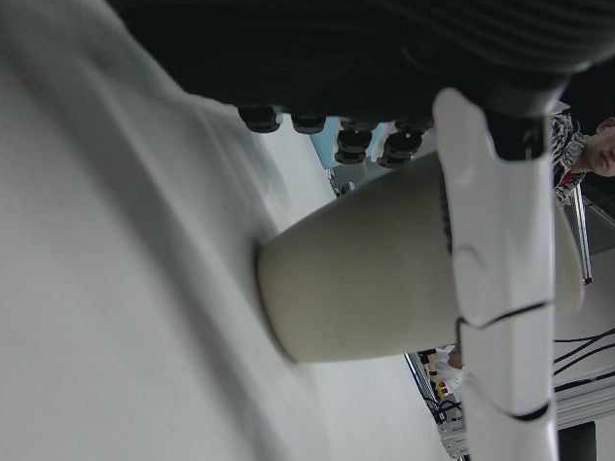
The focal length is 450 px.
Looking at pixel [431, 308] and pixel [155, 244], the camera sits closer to pixel [155, 244].
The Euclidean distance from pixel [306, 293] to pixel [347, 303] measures 16 mm.
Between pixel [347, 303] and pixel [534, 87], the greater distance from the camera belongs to pixel [347, 303].
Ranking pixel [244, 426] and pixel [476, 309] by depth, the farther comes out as pixel [244, 426].
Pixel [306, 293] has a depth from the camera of 167 mm.
